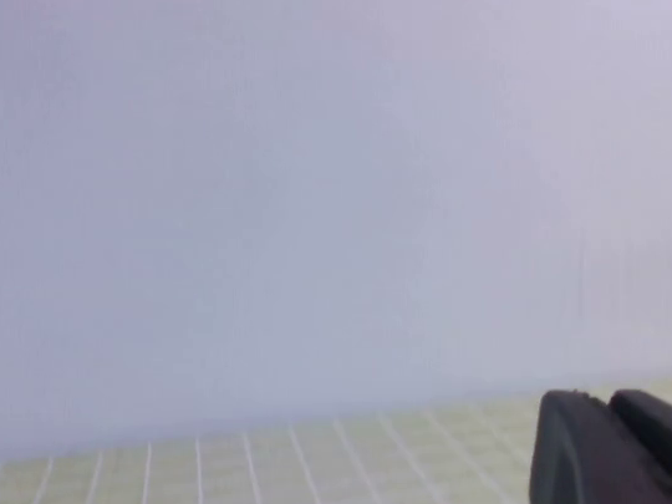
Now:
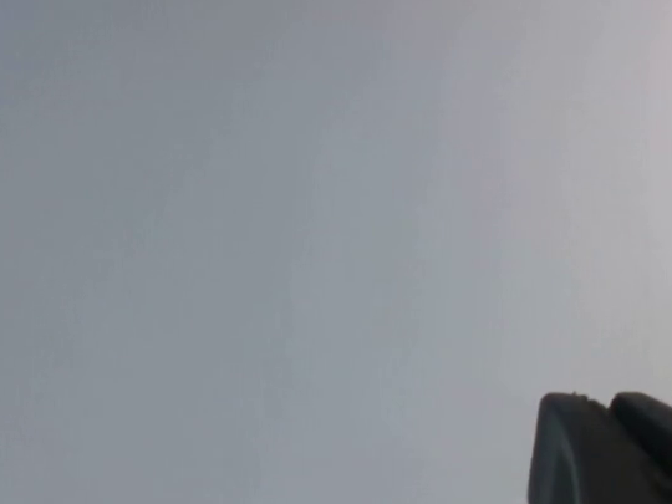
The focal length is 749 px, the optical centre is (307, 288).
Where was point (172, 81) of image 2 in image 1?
out of view
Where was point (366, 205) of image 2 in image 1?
out of view
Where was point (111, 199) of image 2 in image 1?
out of view
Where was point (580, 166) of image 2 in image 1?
out of view
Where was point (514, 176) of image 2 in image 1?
out of view
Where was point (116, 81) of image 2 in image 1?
out of view
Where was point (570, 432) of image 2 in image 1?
on the gripper
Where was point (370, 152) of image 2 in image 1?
out of view
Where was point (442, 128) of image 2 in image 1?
out of view
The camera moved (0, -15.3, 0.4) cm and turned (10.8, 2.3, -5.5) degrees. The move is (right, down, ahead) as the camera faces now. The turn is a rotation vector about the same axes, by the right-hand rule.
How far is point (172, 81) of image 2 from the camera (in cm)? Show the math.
Match in image 1: out of view, so can't triangulate
Depth by eye ~ 61.4 cm
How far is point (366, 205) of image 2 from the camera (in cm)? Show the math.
Match in image 1: out of view, so can't triangulate
Depth by eye ~ 65.7 cm
